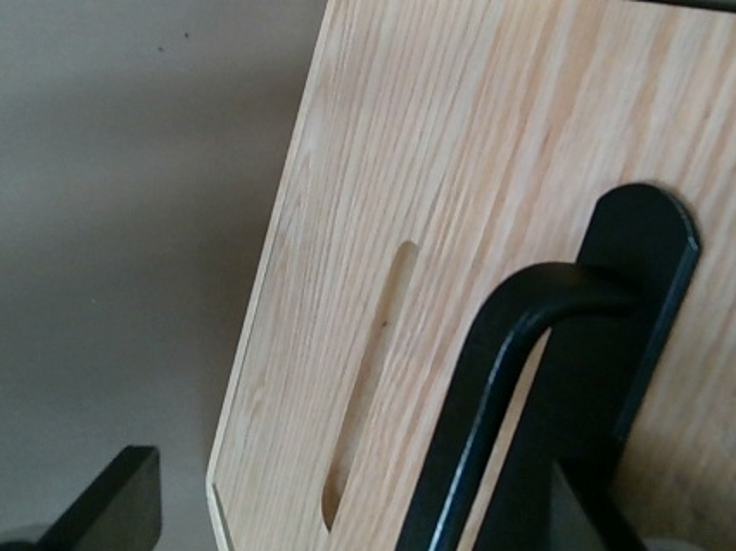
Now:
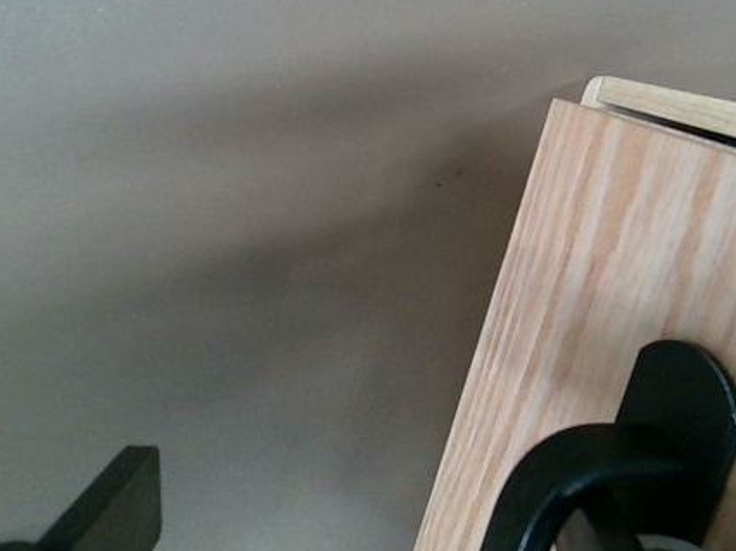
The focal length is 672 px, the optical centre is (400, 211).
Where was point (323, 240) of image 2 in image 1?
[4, 109]
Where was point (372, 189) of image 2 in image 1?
[65, 48]
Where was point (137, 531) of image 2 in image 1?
on the gripper
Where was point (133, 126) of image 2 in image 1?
out of view
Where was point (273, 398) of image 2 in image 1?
out of view
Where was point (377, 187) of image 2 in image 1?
[73, 46]
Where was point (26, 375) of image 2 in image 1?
out of view
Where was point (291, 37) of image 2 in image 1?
out of view
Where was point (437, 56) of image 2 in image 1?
out of view
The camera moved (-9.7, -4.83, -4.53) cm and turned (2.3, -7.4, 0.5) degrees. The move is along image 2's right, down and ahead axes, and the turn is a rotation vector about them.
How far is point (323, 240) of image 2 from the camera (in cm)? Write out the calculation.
In image 1: (4, 109)
Lens distortion: small
Without the rotation = (4, 109) rotated by (-2.3, 7.4, -0.5) degrees = (114, 145)
Shift in x = 114 - 323 = -209 px
Pixels from centre = 114 - 400 = -286 px
Depth = (focal length * move right - pixels from centre * move ahead) / shift = (672 * (-9.7) - (-286) * (-4.53)) / (-209) = (-6518.4 - 1295.58) / (-209) = -7813.98 / (-209) = 37.4 cm
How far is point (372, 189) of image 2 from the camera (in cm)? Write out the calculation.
In image 1: (65, 48)
Lens distortion: small
Without the rotation = (65, 48) rotated by (-2.3, 7.4, -0.5) degrees = (168, 87)
Shift in x = 168 - 372 = -204 px
Pixels from centre = 168 - 400 = -232 px
Depth = (focal length * move right - pixels from centre * move ahead) / shift = (672 * (-9.7) - (-232) * (-4.53)) / (-204) = (-6518.4 - 1050.96) / (-204) = -7569.36 / (-204) = 37.1 cm
